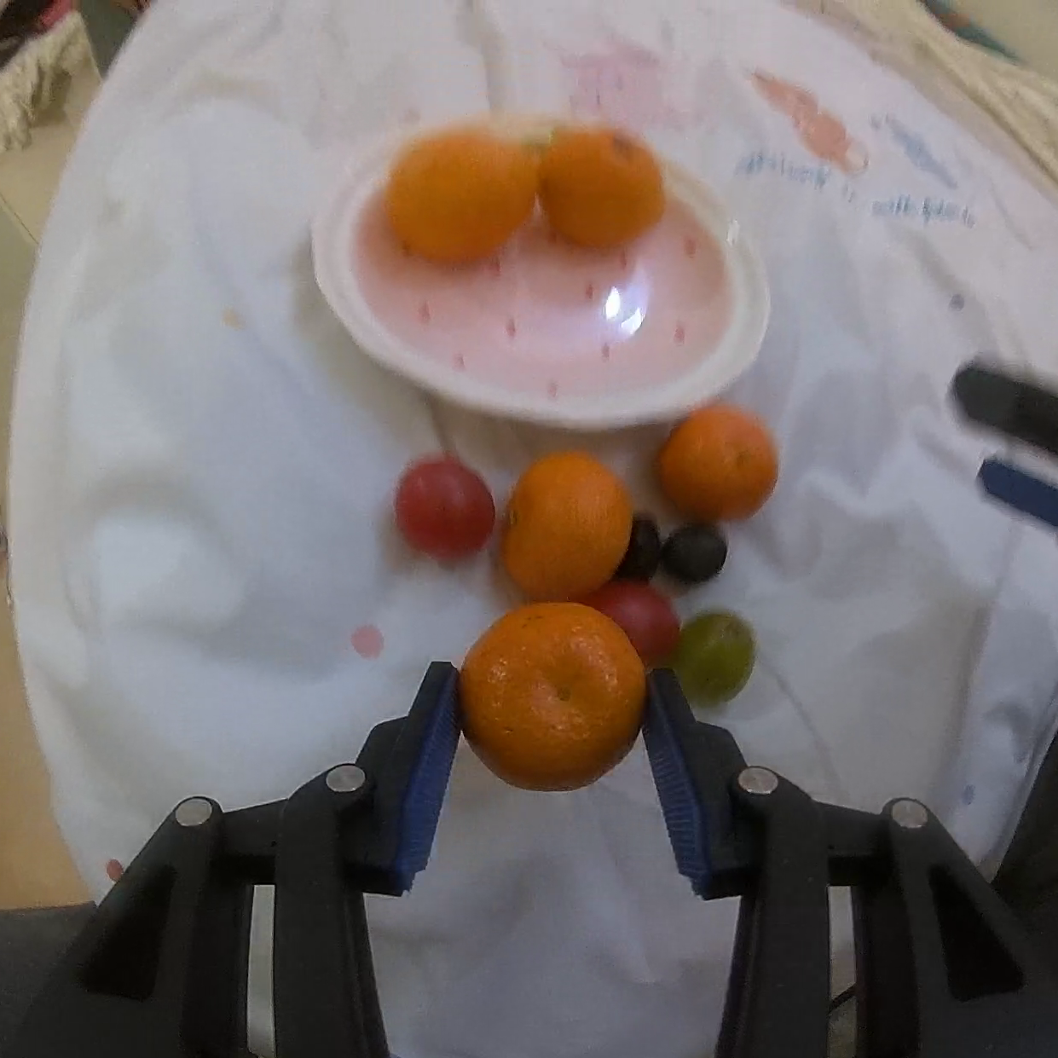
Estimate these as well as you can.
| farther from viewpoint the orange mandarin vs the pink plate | the pink plate |
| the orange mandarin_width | 4 centimetres |
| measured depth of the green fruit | 16 centimetres |
